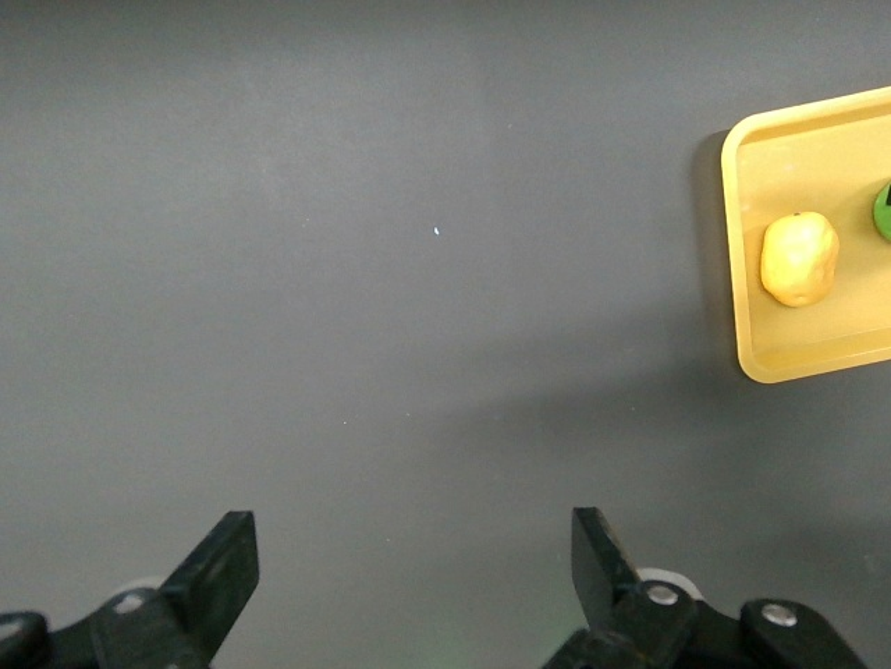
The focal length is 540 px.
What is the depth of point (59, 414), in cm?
55.7
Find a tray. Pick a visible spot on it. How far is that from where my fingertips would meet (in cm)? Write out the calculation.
Where the fingertips would meet: pixel (416, 544), depth ~ 16.4 cm
Tray: pixel (817, 156), depth ~ 53.1 cm
Forward = object depth - fingertip depth = 53.1 - 16.4 = 36.7 cm
Right of the fingertips ~ 37.6 cm
Down from the fingertips ~ -24.4 cm
Total distance = sqrt(forward**2 + right**2 + down**2) = sqrt(36.7**2 + 37.6**2 + (-24.4)**2) = 57.9 cm
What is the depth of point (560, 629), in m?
0.632
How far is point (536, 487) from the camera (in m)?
0.594
